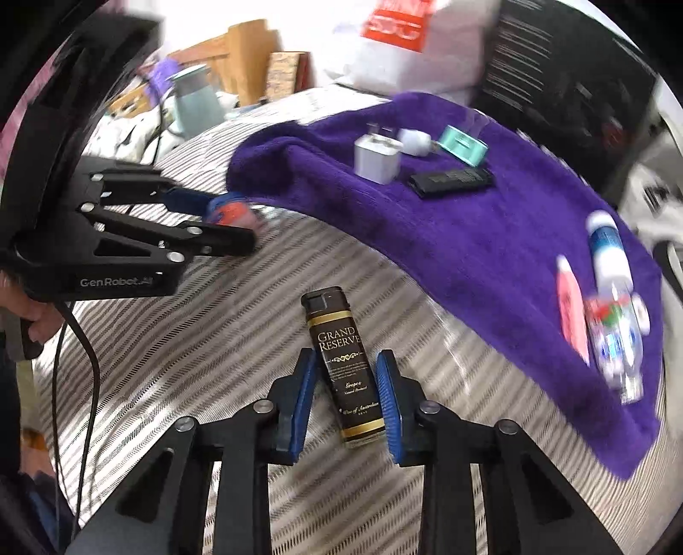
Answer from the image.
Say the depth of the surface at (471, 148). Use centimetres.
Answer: ~19.7 cm
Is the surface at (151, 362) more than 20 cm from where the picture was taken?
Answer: no
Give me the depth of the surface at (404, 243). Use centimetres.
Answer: ~13.0 cm
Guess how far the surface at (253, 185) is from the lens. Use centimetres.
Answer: ~17.1 cm
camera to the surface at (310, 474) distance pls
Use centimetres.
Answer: ~9.7 cm
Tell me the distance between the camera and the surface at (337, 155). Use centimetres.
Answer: ~18.0 cm
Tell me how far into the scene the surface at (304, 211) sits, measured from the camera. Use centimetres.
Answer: ~17.4 cm
